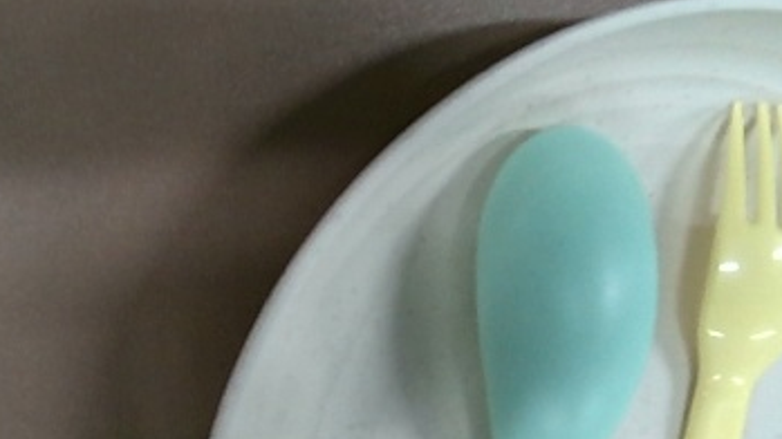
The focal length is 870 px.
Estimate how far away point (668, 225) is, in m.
0.177
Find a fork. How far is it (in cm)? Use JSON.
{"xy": [769, 247], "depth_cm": 17.4}
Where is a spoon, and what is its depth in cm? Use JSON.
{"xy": [563, 229], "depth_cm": 15.2}
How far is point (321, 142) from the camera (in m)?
0.154
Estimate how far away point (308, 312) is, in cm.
15.6
